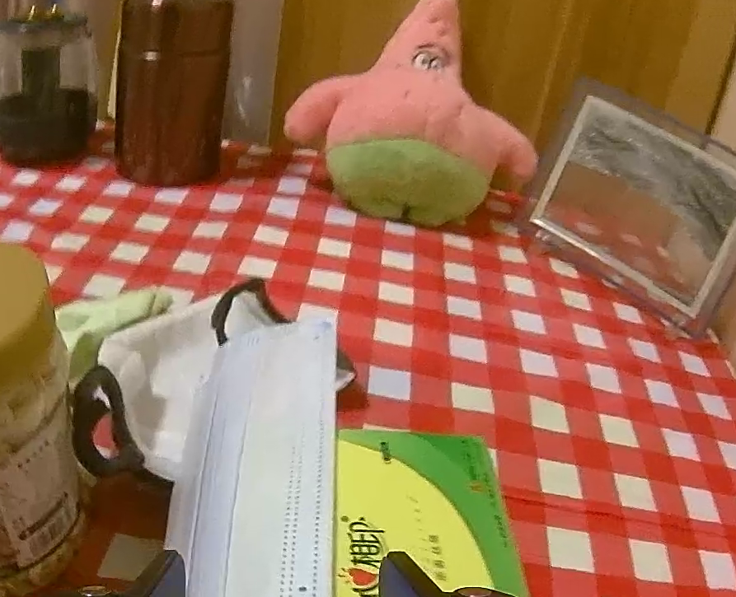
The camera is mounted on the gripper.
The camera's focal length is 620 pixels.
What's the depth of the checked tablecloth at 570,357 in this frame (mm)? 465 mm
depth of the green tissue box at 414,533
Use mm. 197 mm
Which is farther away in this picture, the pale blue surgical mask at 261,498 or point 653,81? point 653,81
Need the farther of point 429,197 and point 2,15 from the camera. point 2,15
